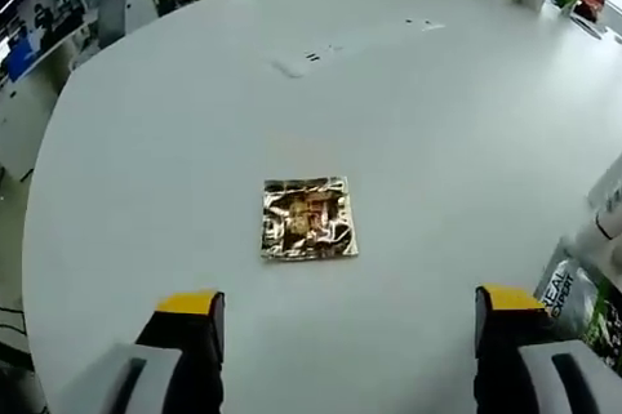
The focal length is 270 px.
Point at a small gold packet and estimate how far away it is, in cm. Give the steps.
Pixel: (307, 217)
Edges: (264, 221), (350, 216)
Apparent size = sqrt((350 - 264)^2 + (221 - 216)^2) = 86 px
Real size: about 6.3 cm
Depth = focal length * real size / apparent size = 270 * 6.3 / 86 = 19.8 cm
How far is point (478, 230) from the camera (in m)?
0.18
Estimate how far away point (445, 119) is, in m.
0.26
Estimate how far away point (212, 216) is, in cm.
19.3
